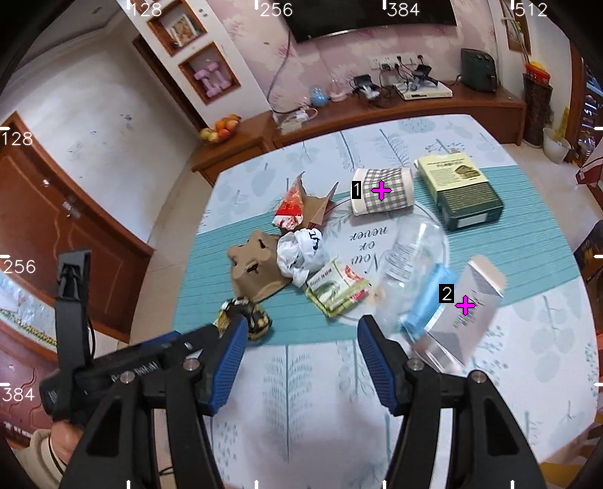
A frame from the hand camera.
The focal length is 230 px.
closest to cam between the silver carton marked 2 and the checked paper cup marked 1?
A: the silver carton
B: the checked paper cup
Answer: A
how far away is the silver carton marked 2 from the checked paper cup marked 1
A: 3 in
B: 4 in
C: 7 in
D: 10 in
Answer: C
